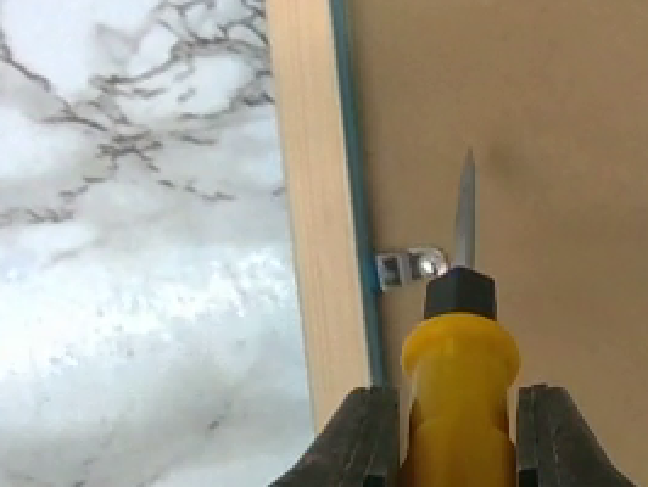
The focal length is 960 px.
depth reading for the surface at [45, 3] ... 0.245 meters
depth of the surface at [607, 417] ... 0.211 meters
spatial distance the surface at [607, 417] to the surface at [247, 327] ... 0.090 meters
depth reading for the surface at [3, 130] ... 0.250 meters
lens-to-surface at [162, 398] distance ... 0.248 meters
the surface at [125, 368] range from camera ... 0.249 meters
distance camera to the surface at [247, 327] ... 0.240 meters
